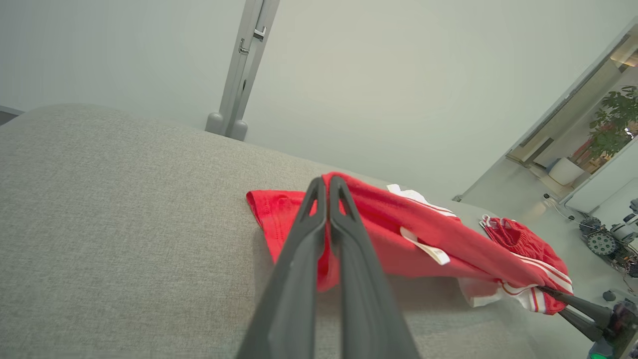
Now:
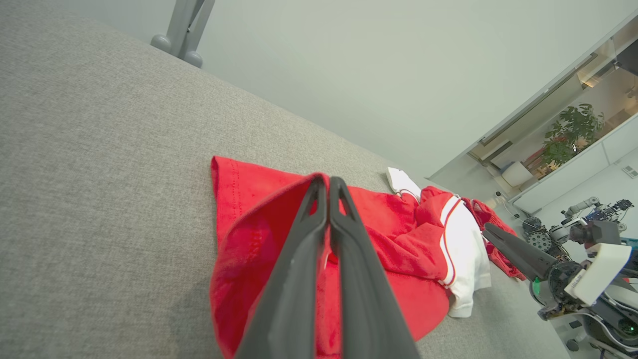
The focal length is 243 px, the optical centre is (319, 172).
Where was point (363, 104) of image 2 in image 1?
[386, 139]
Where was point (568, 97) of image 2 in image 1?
[607, 82]
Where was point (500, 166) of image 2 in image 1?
[545, 165]
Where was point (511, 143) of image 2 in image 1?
[552, 140]
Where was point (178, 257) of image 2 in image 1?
hidden
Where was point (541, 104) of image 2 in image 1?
[577, 95]
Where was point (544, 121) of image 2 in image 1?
[585, 111]
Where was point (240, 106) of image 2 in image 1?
[290, 175]
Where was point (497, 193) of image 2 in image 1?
[545, 195]
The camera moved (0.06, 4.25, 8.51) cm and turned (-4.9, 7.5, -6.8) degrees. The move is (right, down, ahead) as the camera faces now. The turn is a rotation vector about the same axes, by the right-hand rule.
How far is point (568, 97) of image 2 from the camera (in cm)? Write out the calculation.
In image 1: (607, 82)
Lens distortion: too large to triangulate
Depth by eye: about 316.8 cm
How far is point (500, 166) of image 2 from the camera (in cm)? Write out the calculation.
In image 1: (545, 165)
Lens distortion: too large to triangulate
Depth by eye: about 391.4 cm
